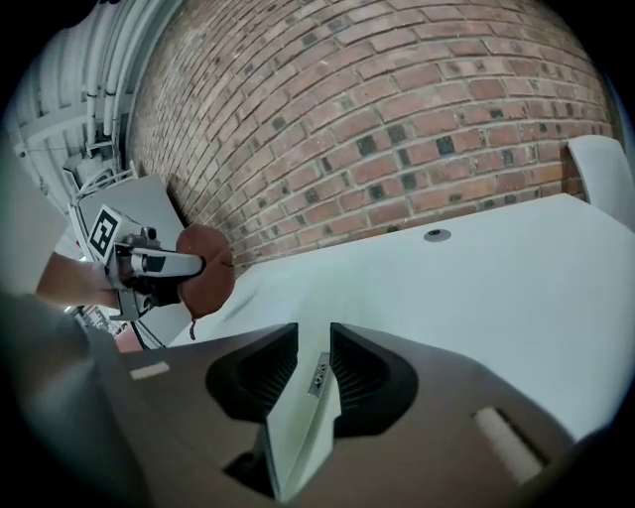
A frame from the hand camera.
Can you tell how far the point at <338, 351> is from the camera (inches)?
3.8 inches.
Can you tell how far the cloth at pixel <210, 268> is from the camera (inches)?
6.8 inches.
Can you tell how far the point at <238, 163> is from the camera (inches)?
17.8 inches.
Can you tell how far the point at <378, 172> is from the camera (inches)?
13.0 inches.
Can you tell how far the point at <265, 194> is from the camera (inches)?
19.0 inches.
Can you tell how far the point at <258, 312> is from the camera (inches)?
13.5 inches.
